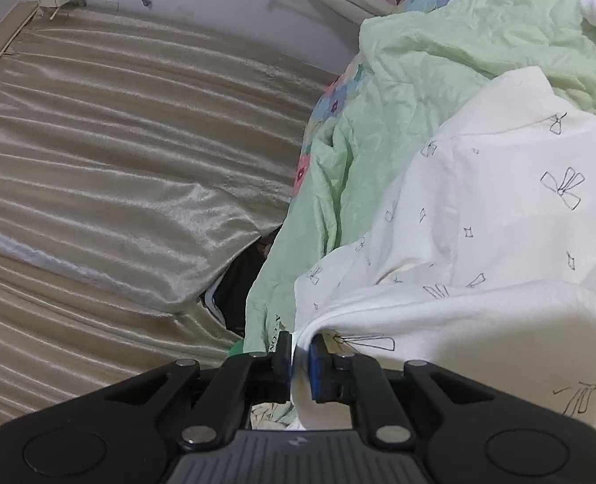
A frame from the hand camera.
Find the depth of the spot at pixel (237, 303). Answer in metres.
About 1.178 metres
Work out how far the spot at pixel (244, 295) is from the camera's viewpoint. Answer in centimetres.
About 117.4 centimetres
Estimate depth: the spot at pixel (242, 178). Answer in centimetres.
About 136.6 centimetres
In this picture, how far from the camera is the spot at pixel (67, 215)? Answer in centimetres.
About 111.0 centimetres
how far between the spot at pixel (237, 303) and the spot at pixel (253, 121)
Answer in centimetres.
About 85.9 centimetres
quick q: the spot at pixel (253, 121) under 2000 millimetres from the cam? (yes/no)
Yes
